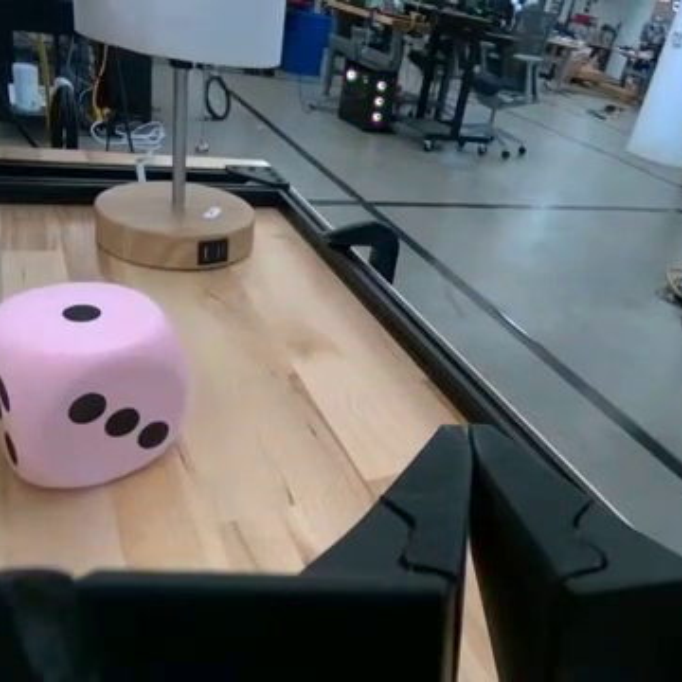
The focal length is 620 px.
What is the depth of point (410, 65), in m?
5.054
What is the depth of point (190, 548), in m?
0.293
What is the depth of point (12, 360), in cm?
26.5
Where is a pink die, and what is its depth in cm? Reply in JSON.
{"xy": [80, 357], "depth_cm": 27.2}
